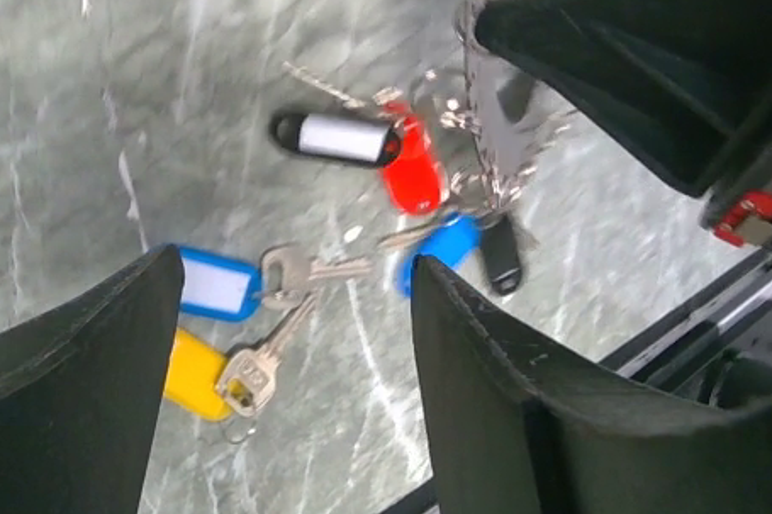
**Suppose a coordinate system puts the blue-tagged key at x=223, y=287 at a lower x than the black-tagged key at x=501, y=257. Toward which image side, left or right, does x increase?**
right

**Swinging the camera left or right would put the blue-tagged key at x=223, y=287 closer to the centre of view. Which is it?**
left

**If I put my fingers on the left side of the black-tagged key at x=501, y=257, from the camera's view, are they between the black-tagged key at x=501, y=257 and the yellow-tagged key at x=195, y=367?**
yes

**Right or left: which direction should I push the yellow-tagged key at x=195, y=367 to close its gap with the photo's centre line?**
right

